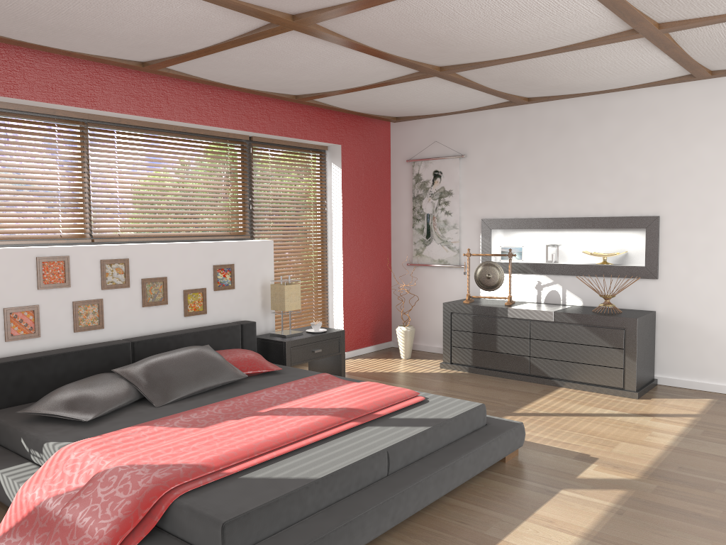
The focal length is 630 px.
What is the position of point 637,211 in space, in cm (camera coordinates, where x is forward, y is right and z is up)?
(517, 225, 50)

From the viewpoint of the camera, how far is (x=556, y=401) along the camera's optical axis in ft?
15.3

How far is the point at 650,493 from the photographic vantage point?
3057 millimetres

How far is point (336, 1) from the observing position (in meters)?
2.98

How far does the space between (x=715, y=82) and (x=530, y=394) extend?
2.75 metres

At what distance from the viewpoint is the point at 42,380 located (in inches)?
146

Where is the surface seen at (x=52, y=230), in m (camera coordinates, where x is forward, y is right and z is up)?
(4.19, -2.07, 0.28)

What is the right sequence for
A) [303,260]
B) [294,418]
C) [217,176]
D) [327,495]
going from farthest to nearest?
1. [303,260]
2. [217,176]
3. [294,418]
4. [327,495]

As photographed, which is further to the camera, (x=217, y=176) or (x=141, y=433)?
(x=217, y=176)

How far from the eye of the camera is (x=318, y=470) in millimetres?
2580

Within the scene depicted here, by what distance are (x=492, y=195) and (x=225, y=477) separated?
13.8ft

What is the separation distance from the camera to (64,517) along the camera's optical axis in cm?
241

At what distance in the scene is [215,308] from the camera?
4.90 m

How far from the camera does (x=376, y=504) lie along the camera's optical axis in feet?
8.34

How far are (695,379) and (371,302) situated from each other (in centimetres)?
304

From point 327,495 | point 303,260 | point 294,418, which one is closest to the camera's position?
point 327,495

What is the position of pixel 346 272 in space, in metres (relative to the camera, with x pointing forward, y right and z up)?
(6.24, -0.17, 0.00)

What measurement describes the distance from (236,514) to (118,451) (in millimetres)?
837

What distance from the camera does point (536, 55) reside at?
3.93 m

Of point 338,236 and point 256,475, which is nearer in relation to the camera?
point 256,475

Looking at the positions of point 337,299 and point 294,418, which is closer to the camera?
point 294,418

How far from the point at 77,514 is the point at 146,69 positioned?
2920mm

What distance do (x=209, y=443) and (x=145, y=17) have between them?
6.73 feet
